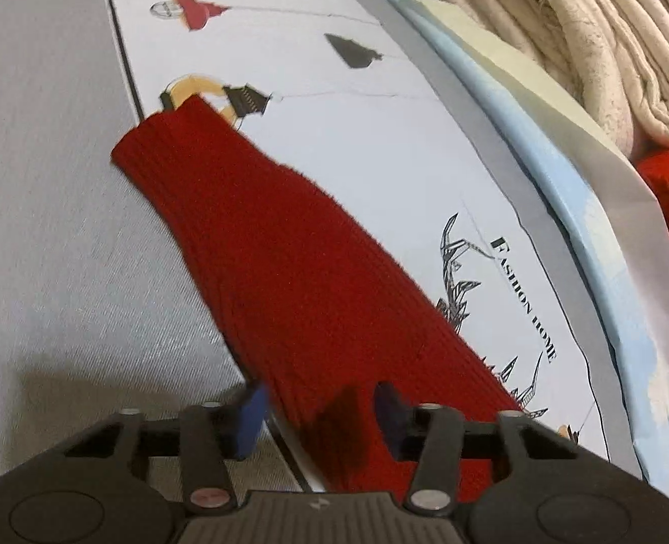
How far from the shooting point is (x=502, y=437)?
0.264ft

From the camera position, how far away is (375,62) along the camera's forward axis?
1.173ft

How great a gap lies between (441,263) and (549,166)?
0.930ft

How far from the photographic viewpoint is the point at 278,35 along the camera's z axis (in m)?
0.303

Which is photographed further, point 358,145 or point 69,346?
point 358,145

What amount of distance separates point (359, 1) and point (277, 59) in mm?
241

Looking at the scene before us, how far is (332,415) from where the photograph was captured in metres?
0.176

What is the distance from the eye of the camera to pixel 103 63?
0.676 ft

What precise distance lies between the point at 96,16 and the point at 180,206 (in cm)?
22.2

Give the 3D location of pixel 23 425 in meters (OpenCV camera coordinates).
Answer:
(-0.144, 0.068, 0.119)

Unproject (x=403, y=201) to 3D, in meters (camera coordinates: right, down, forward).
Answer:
(0.053, -0.055, 0.287)

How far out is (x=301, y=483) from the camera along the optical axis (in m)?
0.169

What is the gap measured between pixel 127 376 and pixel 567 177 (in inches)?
20.99

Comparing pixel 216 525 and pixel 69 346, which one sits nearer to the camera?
pixel 216 525

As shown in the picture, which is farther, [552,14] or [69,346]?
[552,14]

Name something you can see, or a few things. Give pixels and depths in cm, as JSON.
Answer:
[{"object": "long red ribbed sleeve", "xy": [282, 242], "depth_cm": 19.9}]

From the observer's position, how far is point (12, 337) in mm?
130

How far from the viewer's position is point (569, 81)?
0.474m
